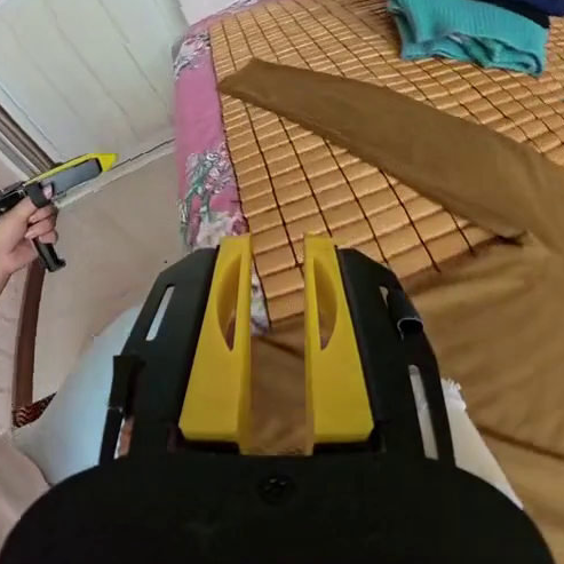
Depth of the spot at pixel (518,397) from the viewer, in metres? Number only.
0.199
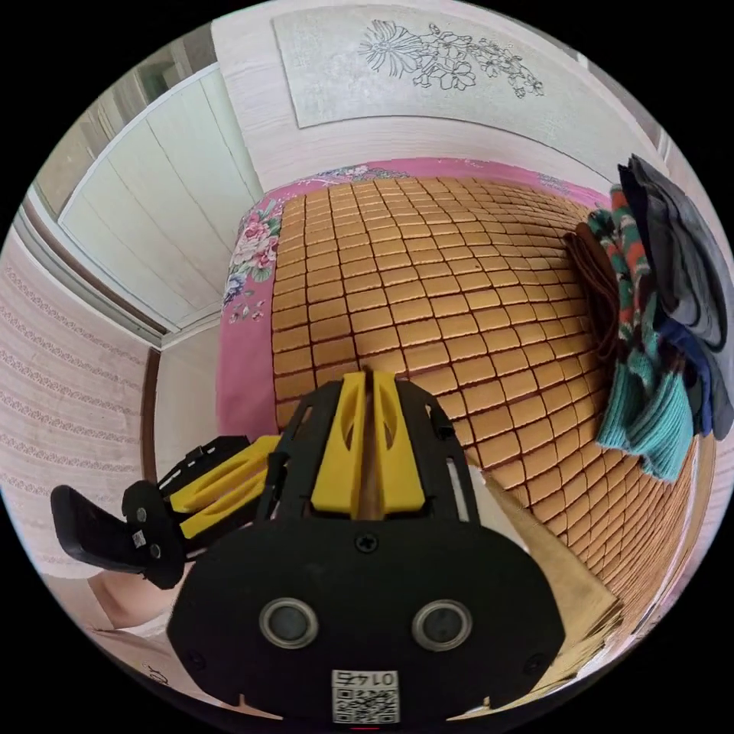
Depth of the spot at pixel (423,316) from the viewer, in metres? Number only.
0.203
